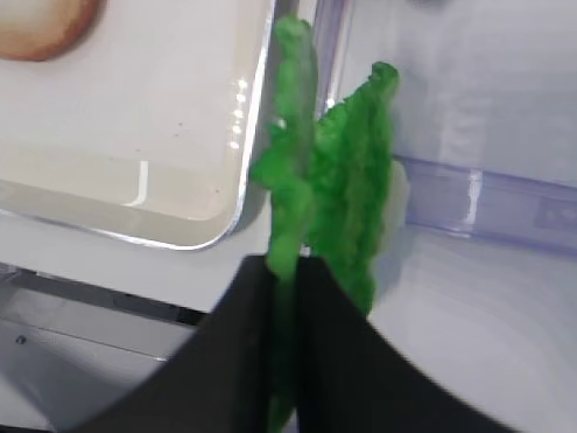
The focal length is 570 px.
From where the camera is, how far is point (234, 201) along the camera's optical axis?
28.1 cm

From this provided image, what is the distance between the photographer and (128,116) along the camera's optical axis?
11.57 inches

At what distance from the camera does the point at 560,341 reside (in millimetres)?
289

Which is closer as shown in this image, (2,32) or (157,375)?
(157,375)

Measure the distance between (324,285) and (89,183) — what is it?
233mm

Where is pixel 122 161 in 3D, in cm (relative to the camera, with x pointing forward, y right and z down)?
(30.0, -8.8, -2.9)

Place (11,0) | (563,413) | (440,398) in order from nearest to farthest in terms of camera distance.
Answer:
(440,398) → (11,0) → (563,413)

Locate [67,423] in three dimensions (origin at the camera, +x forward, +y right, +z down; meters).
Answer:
(0.606, -0.228, 0.212)

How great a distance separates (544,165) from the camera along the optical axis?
27.1cm

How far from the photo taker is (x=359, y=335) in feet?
0.287

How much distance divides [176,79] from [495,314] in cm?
20.0

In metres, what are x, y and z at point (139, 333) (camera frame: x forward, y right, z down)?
(0.582, -0.150, 0.116)

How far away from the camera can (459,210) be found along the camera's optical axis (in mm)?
282

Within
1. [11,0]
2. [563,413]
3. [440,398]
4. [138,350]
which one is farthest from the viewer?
[138,350]

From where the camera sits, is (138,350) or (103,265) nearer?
(103,265)

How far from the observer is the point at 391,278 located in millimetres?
295

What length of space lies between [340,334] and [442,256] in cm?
21.3

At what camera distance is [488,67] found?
0.265 metres

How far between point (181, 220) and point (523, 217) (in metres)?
0.171

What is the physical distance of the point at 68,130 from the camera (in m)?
0.300

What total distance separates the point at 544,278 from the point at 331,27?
0.161 m

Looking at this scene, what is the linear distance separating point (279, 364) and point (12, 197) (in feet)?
0.778

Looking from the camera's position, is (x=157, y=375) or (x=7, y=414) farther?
(x=7, y=414)
